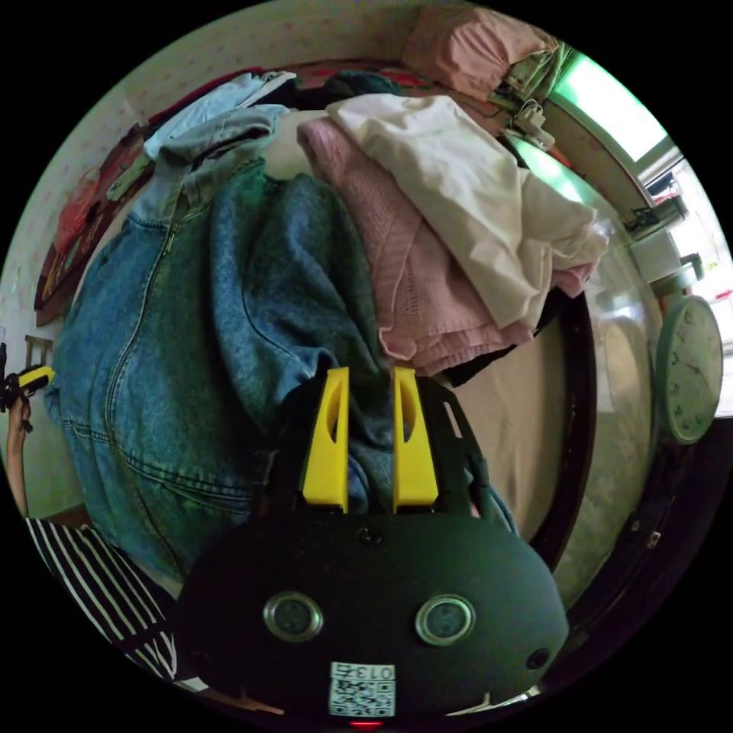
[request] Give me the depth of the spot at (405, 181). I need it in millimetres. A rough figure will do.
[reply] 137
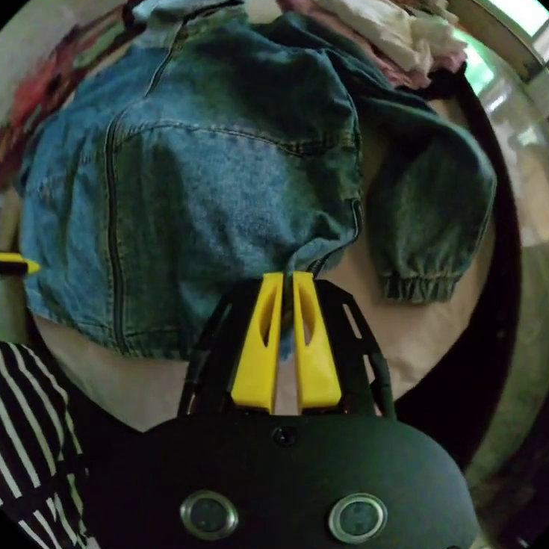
[request] Give me the depth of the spot at (437, 287). I need it in millimetres. A rough figure will do.
[reply] 185
